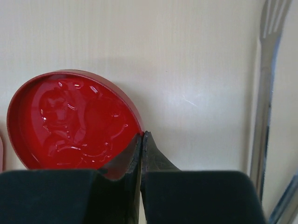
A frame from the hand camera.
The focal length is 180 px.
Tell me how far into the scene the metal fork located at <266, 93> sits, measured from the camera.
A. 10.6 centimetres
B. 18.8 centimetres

B. 18.8 centimetres

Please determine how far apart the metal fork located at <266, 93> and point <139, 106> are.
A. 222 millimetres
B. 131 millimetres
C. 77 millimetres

B. 131 millimetres

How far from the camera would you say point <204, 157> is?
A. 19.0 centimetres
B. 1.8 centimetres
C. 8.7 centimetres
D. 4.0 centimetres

A. 19.0 centimetres

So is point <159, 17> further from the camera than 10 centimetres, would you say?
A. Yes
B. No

A. Yes

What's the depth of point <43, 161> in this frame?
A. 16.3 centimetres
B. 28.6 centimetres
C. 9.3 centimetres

A. 16.3 centimetres

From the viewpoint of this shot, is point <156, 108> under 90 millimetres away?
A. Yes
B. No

B. No

